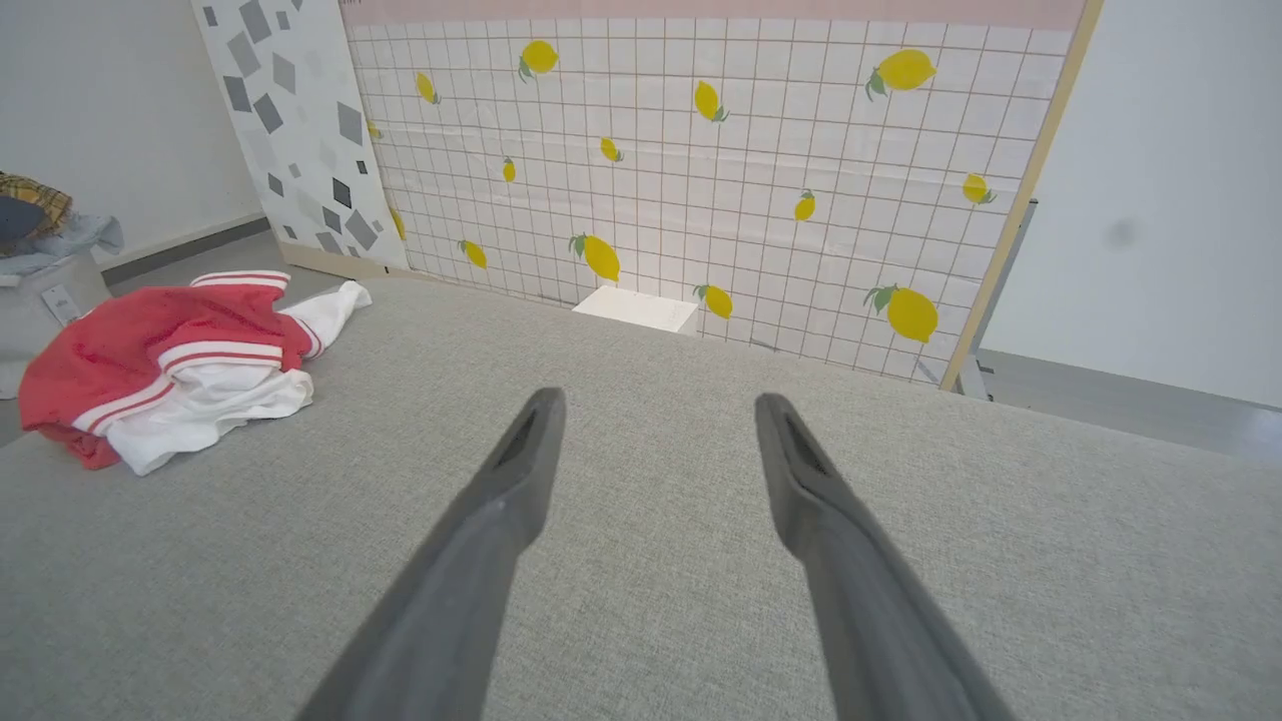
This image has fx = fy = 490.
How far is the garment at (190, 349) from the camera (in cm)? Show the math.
True size ~ 10.6 cm
Edge pixels: (165, 286), (225, 434)
Size in the image = sqrt((225 - 165)**2 + (434 - 286)**2) = 160 px
Depth = focal length * true size / size in the image = 490 * 10.6 / 160 = 32.5 cm
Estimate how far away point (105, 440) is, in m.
0.300
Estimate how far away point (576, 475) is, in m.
0.288
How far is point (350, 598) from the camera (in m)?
0.224
